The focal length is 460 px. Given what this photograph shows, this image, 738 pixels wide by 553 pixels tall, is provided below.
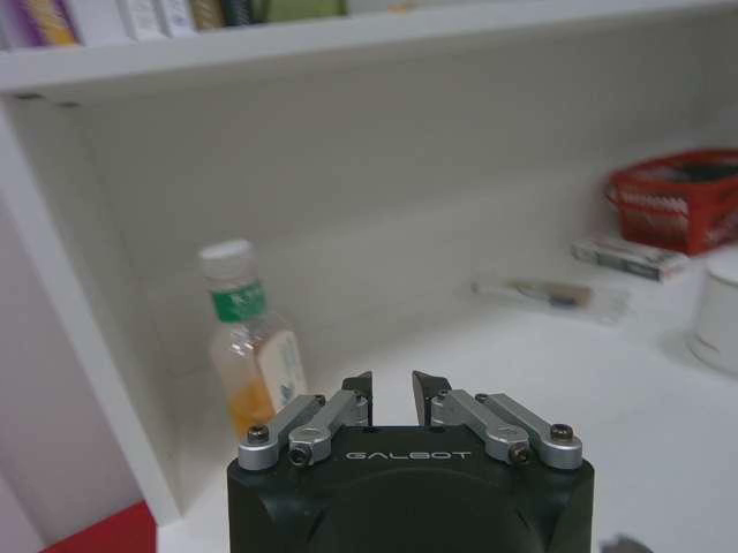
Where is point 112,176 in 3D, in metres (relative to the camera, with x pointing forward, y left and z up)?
(0.476, 0.274, 0.113)

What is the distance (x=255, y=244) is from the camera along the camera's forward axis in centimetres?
56.0

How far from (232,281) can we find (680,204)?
63.7cm

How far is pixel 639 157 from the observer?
30.63 inches

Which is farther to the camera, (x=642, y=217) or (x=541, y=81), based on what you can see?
(x=642, y=217)

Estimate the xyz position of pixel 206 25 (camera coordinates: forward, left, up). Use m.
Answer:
(0.312, 0.114, 0.179)

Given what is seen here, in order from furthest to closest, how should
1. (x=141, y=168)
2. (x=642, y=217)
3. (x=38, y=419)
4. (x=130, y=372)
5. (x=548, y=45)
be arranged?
(x=642, y=217) → (x=548, y=45) → (x=38, y=419) → (x=141, y=168) → (x=130, y=372)

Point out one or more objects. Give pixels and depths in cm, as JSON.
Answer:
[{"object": "red basket", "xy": [678, 198], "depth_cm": 64.4}, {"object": "bottle", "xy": [248, 335], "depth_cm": 35.6}]

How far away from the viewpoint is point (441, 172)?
0.632 meters

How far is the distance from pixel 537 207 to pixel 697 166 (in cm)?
34.3

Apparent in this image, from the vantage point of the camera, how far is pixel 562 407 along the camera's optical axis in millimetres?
432

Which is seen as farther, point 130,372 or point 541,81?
point 541,81

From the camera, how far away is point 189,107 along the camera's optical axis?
48.6 cm

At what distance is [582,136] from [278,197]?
49.4 cm

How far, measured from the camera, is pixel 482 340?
55.8 cm

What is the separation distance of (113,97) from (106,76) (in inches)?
5.82

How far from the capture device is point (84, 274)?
0.955 feet

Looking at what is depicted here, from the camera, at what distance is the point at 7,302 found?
0.484 m
